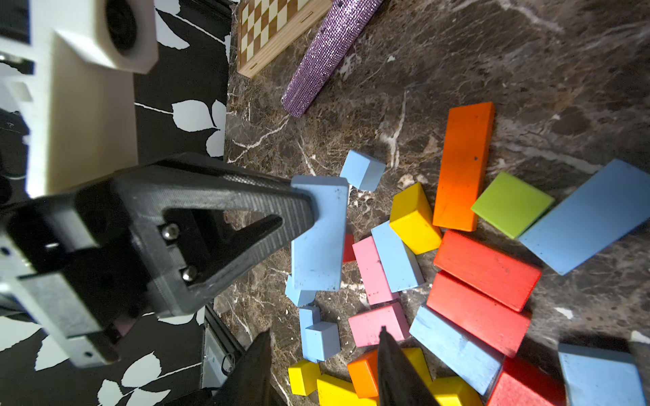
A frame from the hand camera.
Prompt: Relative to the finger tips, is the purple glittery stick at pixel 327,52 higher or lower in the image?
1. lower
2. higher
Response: 2

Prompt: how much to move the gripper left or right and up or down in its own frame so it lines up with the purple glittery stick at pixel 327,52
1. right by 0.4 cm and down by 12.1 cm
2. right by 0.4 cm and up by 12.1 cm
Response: 2

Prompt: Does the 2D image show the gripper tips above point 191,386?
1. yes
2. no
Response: 1

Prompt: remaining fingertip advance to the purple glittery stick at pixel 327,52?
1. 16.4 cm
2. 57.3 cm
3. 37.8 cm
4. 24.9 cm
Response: 4

